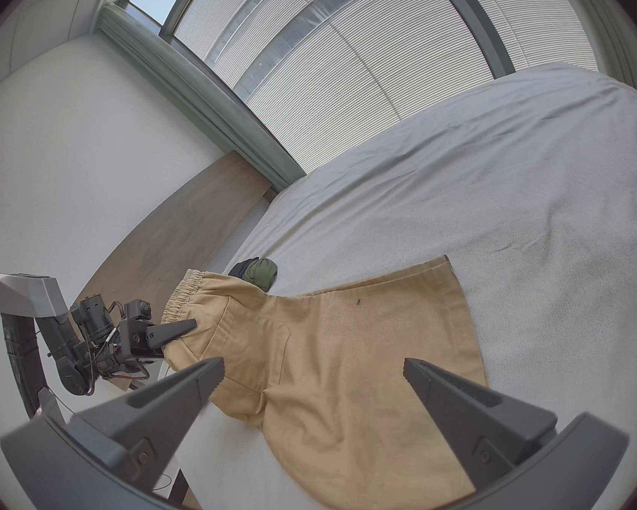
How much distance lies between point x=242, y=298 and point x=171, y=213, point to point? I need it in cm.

92.4

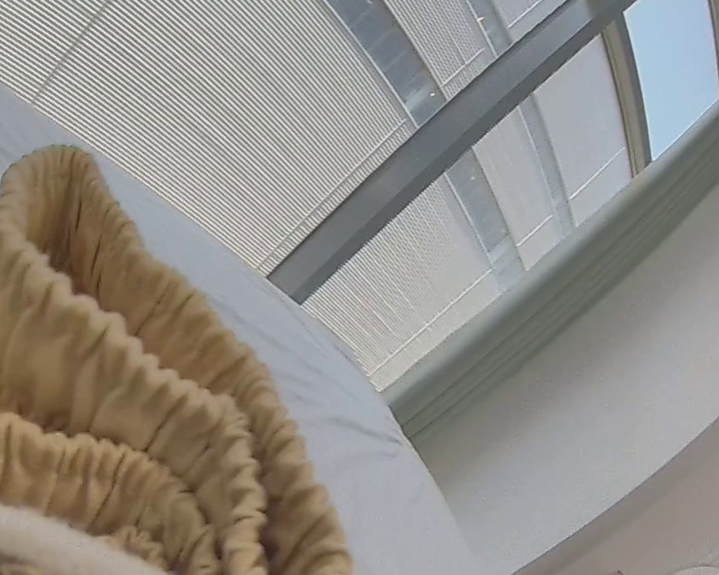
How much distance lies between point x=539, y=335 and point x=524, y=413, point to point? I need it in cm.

35.5

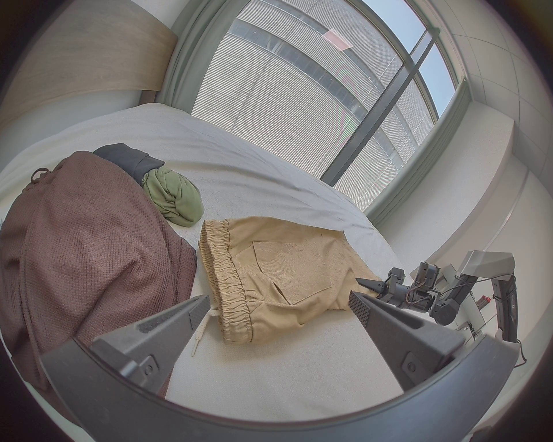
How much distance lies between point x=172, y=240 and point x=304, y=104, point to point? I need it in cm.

130.7

